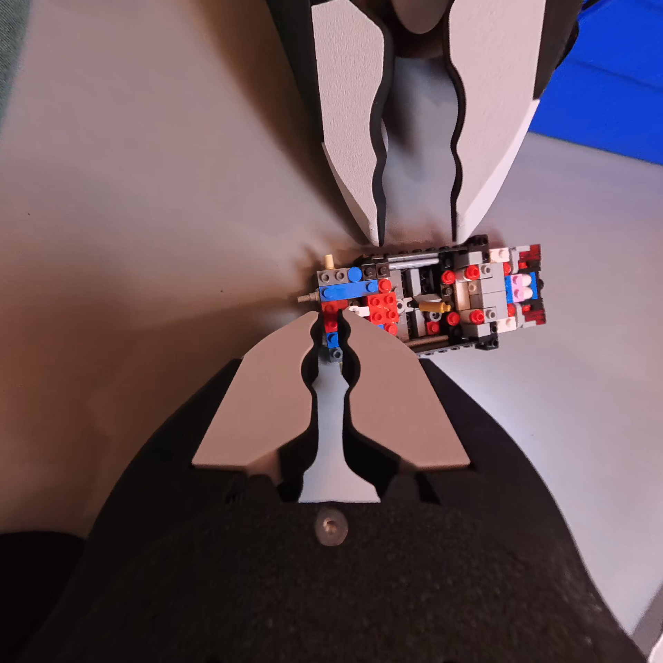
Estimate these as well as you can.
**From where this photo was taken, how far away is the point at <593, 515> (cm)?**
Somewhere near 21.3 cm.

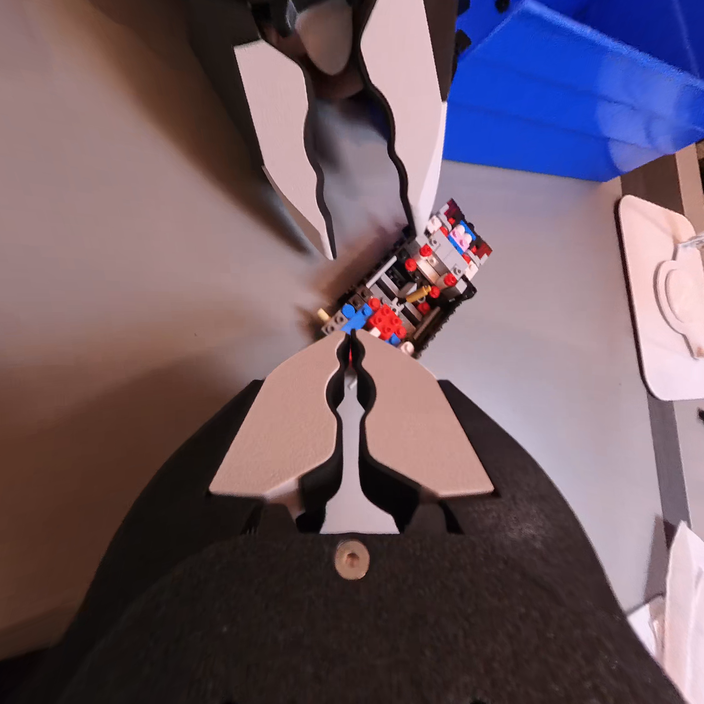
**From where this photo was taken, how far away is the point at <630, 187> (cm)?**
Somewhere near 34.3 cm.

